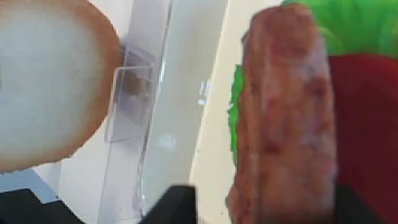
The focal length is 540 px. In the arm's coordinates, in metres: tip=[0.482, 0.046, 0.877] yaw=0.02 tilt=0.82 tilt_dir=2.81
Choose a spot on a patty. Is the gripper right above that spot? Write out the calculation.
Patty: at (283, 184)
Spot straight below the gripper: (384, 180)
Error right in the picture: about 0.011 m, after correcting for the viewing angle (in raw pixels, the point is left of the landing spot)
Error up in the picture: about 0.011 m
Picture right, in the arm's axes = (cos(yaw), sin(yaw)) = (cos(0.02), sin(0.02)) = (1.000, 0.020)
Picture up, in the arm's axes = (-sin(yaw), cos(yaw)) = (-0.020, 1.000)
Move = error right * picture right + error up * picture up = 0.011 * (1.000, 0.020) + 0.011 * (-0.020, 1.000) = (0.011, 0.011) m
New position = tip + move = (0.482, 0.046) + (0.011, 0.011) = (0.493, 0.057) m
Length of the move = sqrt(0.011^2 + 0.011^2) = 0.016 m
Lined up (within 0.02 m)? 0.016 < 0.02, so yes
